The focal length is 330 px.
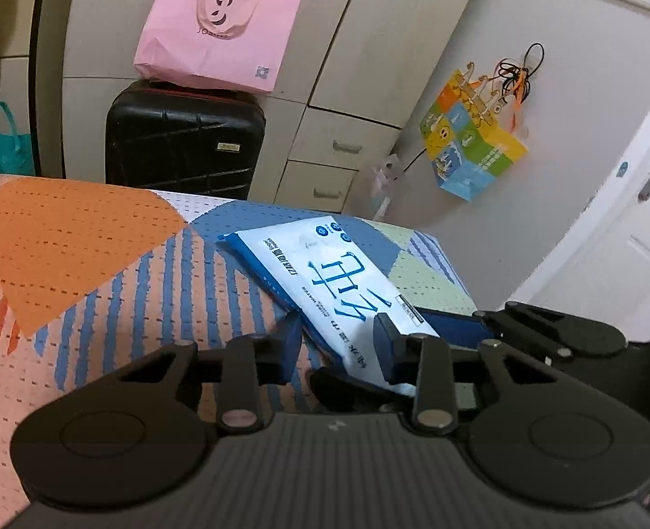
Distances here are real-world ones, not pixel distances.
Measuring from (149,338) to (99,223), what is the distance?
3.29 inches

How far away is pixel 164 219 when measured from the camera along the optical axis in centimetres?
18.7

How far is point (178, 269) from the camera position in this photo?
0.168 meters

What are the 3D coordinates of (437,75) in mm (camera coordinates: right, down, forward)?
(343, -575, 863)

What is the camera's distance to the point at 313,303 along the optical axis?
0.155m

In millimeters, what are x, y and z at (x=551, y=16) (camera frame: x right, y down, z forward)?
(532, -574, 475)

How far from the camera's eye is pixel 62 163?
28.14 inches

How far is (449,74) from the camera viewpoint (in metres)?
0.815

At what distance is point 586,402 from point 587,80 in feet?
2.343

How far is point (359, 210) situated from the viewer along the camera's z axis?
1.102 metres

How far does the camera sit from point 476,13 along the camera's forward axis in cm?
69.8

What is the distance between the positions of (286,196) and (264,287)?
0.936 metres

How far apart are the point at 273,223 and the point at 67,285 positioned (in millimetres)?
138

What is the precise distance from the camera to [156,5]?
1.491 feet

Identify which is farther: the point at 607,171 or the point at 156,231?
the point at 607,171

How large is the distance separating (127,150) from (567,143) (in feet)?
2.905

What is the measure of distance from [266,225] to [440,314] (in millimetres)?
124

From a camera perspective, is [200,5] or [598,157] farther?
[200,5]

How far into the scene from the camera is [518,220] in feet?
2.016

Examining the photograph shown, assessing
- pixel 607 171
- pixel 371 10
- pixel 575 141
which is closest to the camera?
pixel 607 171

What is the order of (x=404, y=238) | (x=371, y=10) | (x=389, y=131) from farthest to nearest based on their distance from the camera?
(x=389, y=131), (x=371, y=10), (x=404, y=238)

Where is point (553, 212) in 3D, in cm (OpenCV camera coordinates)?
(44.6, -9.6, 53.6)

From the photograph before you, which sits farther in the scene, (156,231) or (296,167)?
(296,167)
